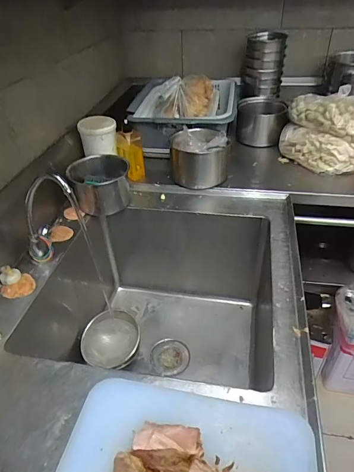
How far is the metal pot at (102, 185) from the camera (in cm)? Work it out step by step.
Edge pixels: (69, 183), (129, 183)
Real size ~ 17.8 cm
Size in the image = 129 - 69 = 60 px
Focal length ~ 340 px
Distance = focal length * real size / size in the image = 340 * 17.8 / 60 = 100.9 cm
